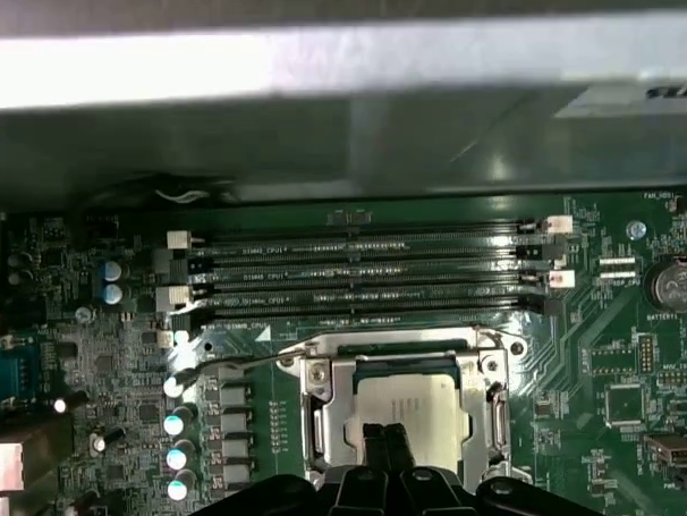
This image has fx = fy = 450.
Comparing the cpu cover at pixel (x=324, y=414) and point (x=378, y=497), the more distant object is the cpu cover at pixel (x=324, y=414).
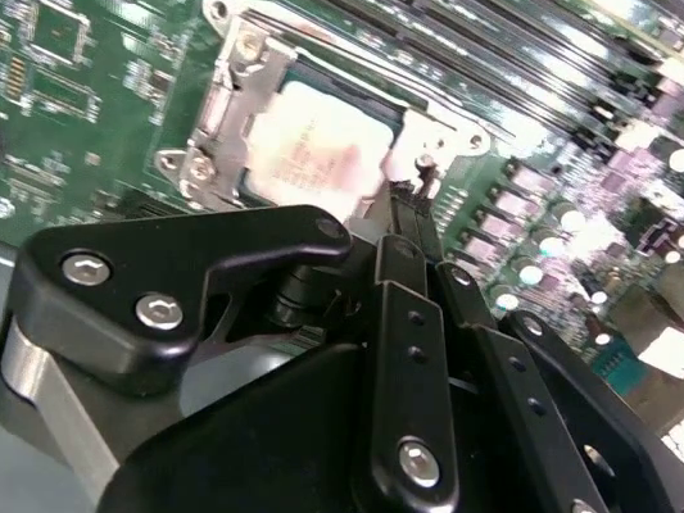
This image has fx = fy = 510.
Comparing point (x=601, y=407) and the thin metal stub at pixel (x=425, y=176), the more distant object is the thin metal stub at pixel (x=425, y=176).
